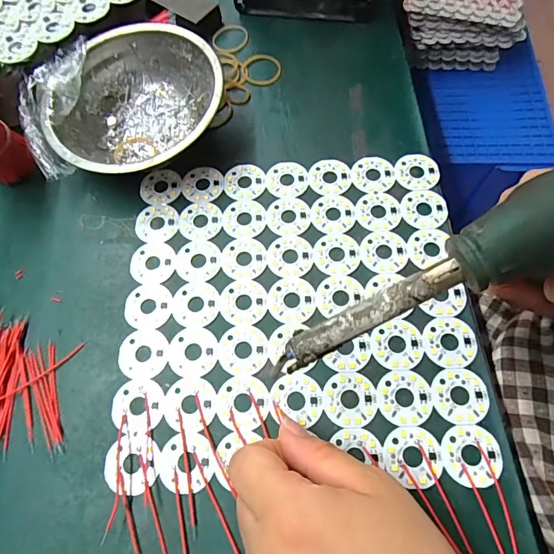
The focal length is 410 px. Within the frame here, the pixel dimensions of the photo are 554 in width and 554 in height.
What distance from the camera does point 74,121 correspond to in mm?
307

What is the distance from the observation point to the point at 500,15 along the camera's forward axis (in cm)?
82.4

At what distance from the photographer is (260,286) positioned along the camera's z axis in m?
0.266

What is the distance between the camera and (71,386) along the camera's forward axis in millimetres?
249

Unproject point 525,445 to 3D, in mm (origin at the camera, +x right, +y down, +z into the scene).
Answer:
(162, 109, 267)

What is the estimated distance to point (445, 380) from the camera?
0.774 ft

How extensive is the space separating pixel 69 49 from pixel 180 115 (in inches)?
3.44

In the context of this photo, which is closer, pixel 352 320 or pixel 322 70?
pixel 352 320

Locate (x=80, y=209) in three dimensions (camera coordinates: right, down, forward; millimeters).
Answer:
(-143, -49, 298)

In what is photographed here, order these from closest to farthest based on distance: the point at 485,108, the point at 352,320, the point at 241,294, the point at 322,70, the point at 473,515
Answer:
the point at 352,320 < the point at 473,515 < the point at 241,294 < the point at 322,70 < the point at 485,108

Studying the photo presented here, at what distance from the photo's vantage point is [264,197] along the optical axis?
29.2cm

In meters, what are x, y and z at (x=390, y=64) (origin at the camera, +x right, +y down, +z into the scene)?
(0.093, -0.174, 0.335)

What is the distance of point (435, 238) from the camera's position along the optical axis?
0.272 m

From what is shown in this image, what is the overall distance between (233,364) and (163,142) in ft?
0.590

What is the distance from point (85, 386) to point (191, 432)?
72 millimetres

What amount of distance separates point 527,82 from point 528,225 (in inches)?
38.81

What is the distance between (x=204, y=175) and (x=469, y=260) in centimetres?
20.0

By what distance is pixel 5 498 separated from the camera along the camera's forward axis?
0.742ft

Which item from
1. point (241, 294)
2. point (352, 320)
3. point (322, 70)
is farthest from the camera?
point (322, 70)

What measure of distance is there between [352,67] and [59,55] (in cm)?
22.5

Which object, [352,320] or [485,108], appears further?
[485,108]

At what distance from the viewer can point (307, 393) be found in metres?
0.238

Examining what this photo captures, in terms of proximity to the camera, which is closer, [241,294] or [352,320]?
[352,320]
